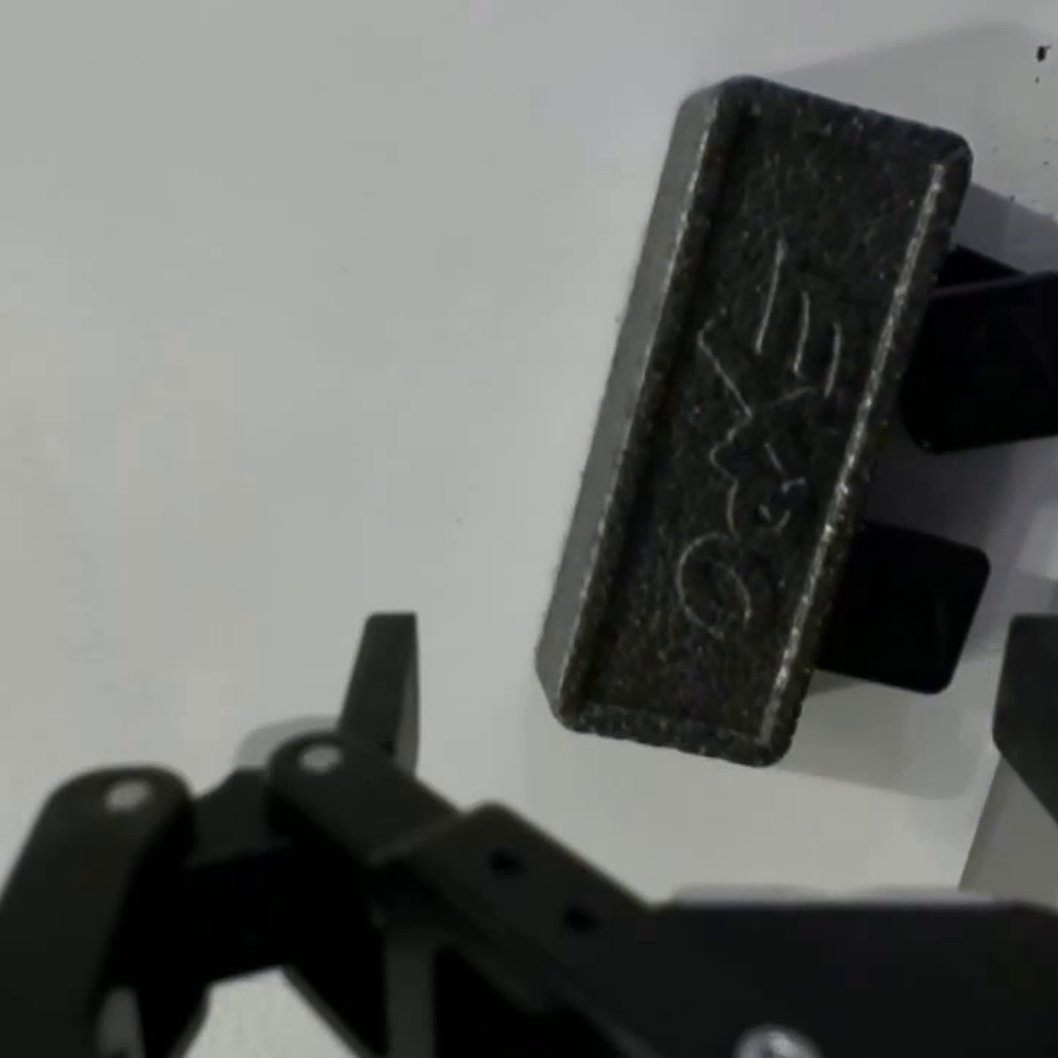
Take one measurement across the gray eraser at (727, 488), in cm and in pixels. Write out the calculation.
Physical size ≈ 12.5 cm
Edge pixels: (657, 745), (835, 100)
Apparent size = √((835 − 657)² + (745 − 100)²) = 669 px
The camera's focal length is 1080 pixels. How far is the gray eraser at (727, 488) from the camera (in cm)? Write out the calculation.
Depth = focal length × physical size ÷ apparent size = 1080 × 12.5 ÷ 669 = 20.2 cm
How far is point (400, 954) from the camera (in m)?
0.097
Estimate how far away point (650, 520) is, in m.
0.207
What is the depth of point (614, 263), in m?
0.222
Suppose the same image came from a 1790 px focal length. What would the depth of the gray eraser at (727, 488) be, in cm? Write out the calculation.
Depth = focal length × physical size ÷ apparent size = 1790 × 12.5 ÷ 669 = 33.4 cm
